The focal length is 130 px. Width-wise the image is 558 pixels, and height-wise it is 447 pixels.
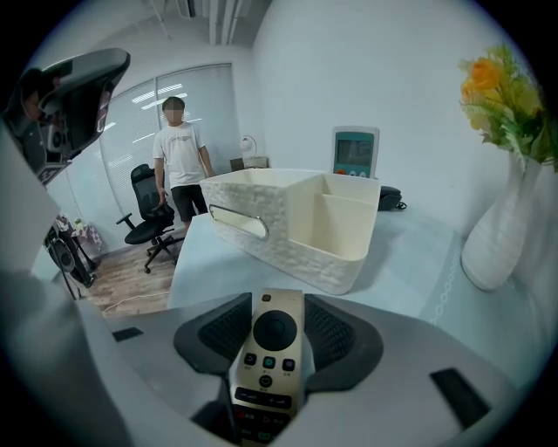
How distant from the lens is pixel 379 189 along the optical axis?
0.409 feet

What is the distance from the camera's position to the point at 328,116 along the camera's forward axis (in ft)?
1.712

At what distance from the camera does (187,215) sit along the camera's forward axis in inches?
47.07

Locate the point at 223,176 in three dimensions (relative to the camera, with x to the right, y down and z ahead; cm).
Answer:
(-10.5, -9.7, 23.1)

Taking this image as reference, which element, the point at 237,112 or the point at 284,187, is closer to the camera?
the point at 284,187

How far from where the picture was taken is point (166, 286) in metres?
0.979

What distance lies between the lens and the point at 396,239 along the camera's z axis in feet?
0.633

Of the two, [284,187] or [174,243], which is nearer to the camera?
[284,187]

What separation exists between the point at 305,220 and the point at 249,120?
2.025 m

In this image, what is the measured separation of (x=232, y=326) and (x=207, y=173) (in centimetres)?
153.9

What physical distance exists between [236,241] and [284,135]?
3.725ft

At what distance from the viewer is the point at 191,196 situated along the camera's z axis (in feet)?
4.027

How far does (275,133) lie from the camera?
112.4cm

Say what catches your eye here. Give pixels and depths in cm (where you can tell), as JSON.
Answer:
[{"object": "person", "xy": [179, 156], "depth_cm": 98.8}, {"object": "box", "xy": [296, 217], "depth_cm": 13.0}, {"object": "office chair", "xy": [147, 209]}, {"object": "gold remote control", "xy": [271, 344], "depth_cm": 8.0}]

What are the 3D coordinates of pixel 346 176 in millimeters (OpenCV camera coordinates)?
(83, -63, 146)

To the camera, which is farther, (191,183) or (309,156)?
(191,183)

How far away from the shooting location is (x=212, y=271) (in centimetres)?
16.5

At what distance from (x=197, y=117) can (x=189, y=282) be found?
2.161 metres
